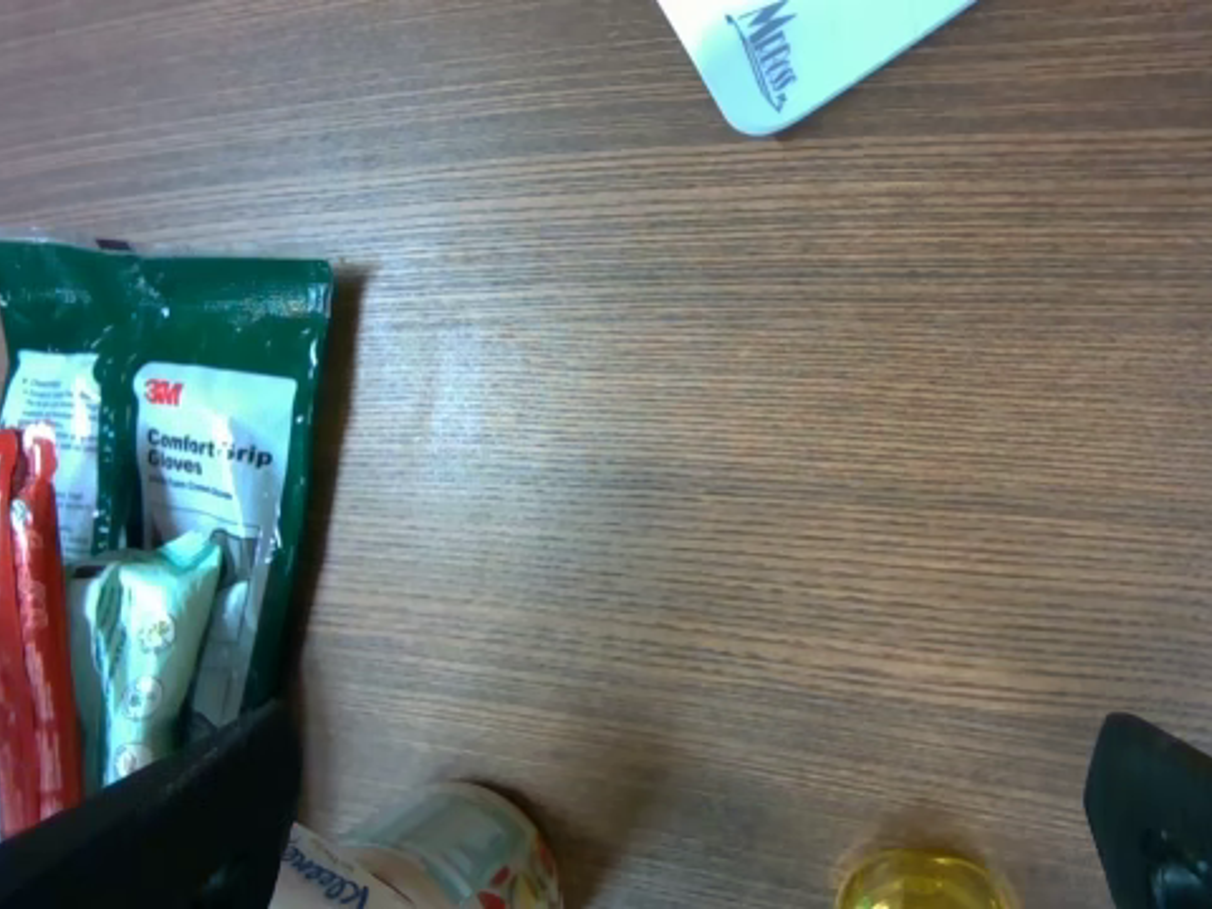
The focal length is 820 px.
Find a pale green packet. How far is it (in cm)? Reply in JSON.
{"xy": [137, 592], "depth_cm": 24.9}
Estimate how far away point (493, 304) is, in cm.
25.4
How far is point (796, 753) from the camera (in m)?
0.229
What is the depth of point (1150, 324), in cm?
20.6
